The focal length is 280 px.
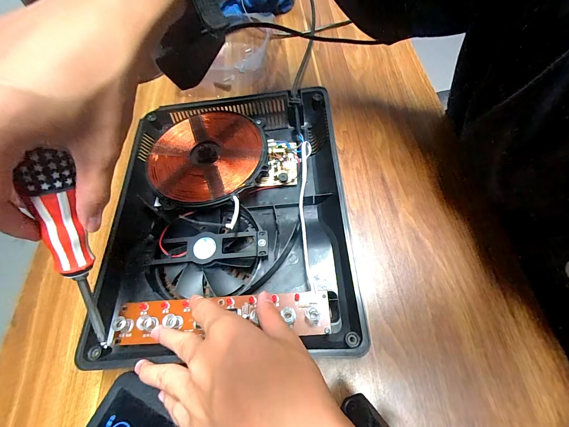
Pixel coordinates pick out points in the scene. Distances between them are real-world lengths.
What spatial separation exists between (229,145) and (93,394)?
31.8 centimetres

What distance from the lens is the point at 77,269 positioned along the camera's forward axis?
0.20 meters

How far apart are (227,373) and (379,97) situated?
1.473 ft

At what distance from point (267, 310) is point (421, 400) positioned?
171 mm

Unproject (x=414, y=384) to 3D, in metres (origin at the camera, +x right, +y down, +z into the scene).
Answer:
(0.125, 0.164, 0.267)

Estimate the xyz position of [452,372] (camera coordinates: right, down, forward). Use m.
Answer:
(0.162, 0.154, 0.270)

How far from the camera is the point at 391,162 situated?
0.39m

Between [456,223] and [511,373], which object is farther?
[456,223]

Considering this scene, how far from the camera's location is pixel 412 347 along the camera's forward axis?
0.926 feet

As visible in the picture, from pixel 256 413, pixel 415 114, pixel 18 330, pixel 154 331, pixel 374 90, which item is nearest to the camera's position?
pixel 256 413

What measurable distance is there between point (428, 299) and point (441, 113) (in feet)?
0.89

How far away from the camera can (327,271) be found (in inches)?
11.81

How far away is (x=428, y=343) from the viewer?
28.2 cm

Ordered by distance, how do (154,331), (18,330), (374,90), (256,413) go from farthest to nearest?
1. (374,90)
2. (18,330)
3. (154,331)
4. (256,413)

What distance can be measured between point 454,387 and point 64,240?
0.35 m

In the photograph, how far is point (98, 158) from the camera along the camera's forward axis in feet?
0.59

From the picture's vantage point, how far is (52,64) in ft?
0.47

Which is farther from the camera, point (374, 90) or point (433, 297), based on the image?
point (374, 90)

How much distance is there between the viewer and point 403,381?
0.882ft

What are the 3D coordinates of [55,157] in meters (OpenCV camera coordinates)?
(-0.143, -0.035, 0.174)

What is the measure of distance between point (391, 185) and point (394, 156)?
0.05 metres

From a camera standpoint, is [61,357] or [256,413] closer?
[256,413]

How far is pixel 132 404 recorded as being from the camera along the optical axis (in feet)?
0.89
